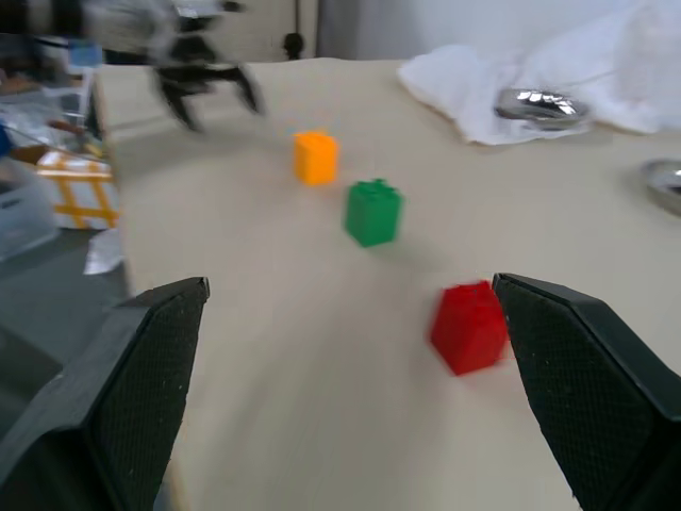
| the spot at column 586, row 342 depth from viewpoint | 6.9 centimeters |
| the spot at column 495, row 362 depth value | 23.4 centimeters |
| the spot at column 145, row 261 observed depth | 29.4 centimeters |
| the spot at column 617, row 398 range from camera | 6.2 centimeters |
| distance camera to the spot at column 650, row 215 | 40.9 centimeters |
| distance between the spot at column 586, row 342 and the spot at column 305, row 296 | 21.5 centimeters |
